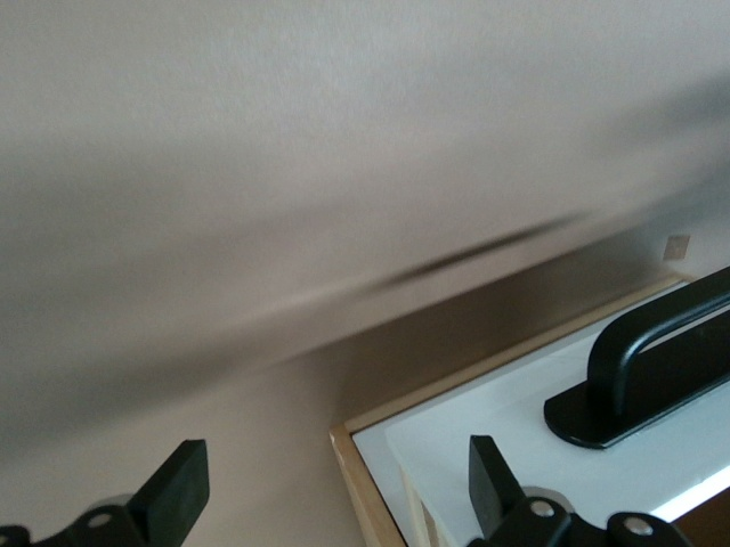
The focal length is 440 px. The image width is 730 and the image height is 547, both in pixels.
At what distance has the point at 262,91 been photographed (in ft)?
0.750

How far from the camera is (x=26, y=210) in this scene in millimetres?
208

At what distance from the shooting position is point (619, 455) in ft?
0.573

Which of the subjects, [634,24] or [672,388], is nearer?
[672,388]

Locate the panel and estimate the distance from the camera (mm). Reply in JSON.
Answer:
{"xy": [536, 433], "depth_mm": 191}

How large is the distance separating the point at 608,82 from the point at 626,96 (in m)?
0.022

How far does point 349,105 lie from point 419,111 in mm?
44

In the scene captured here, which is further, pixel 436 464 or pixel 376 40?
pixel 376 40

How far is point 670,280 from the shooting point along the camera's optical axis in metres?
0.401

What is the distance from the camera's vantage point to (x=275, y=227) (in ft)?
0.836

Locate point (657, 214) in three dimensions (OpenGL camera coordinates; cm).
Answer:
(24.6, 5.4, -37.3)

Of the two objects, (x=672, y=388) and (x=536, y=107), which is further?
(x=536, y=107)

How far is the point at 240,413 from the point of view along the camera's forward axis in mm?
287

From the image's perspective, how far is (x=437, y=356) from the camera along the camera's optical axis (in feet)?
1.094

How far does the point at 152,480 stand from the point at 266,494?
21.9cm

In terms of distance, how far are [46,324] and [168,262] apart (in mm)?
68

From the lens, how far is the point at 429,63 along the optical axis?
256mm

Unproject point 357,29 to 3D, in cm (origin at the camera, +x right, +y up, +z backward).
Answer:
(-0.6, 13.4, -23.6)
